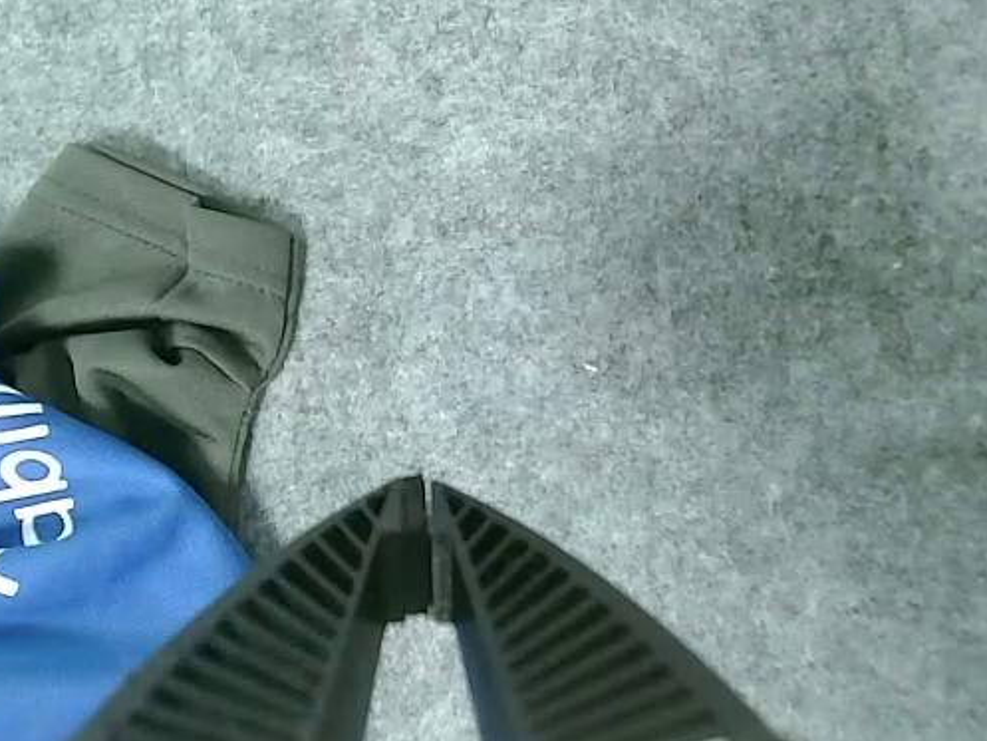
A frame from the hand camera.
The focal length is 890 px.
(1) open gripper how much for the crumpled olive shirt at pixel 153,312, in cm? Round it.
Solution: 8
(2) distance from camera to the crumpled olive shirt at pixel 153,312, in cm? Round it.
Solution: 22
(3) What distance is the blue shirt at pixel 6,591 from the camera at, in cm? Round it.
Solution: 20
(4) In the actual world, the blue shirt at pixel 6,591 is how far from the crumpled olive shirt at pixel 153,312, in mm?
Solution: 71
